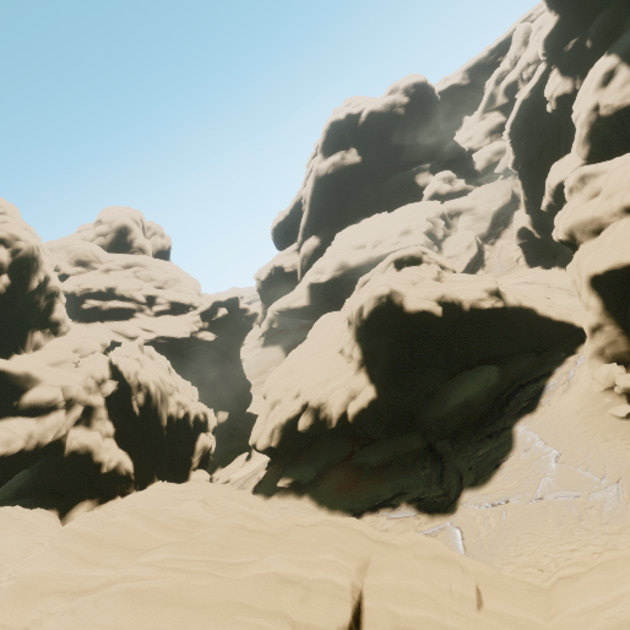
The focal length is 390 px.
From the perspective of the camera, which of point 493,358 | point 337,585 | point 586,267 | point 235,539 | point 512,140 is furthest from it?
point 512,140

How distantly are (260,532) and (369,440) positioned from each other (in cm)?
2093

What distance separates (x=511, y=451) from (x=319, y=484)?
1404 centimetres

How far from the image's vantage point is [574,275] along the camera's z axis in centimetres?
2596

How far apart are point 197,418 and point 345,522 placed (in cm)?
3494

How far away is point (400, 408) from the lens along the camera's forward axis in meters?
28.5

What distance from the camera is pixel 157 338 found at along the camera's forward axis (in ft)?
181

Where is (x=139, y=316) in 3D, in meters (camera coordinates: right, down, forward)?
(-26.13, 0.17, 58.79)

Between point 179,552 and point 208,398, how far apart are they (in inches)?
1848

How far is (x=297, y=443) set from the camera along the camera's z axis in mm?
34012

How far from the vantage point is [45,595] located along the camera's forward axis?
8.88 metres

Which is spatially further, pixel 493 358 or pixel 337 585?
pixel 493 358

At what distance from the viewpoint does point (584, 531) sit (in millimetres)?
16875

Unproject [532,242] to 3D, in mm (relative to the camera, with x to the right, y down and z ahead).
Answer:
(29123, -9817, 51687)

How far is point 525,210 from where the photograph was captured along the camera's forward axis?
5174cm

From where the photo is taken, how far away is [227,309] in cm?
6255

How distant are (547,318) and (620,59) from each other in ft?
72.4

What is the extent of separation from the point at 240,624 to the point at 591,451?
2064 centimetres

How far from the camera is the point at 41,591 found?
355 inches

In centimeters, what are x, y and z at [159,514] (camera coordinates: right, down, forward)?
(-451, 579, 1176)

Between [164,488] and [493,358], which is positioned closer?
[164,488]

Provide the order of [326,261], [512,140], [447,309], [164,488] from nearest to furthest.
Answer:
1. [164,488]
2. [447,309]
3. [512,140]
4. [326,261]

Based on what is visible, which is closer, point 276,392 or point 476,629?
point 476,629
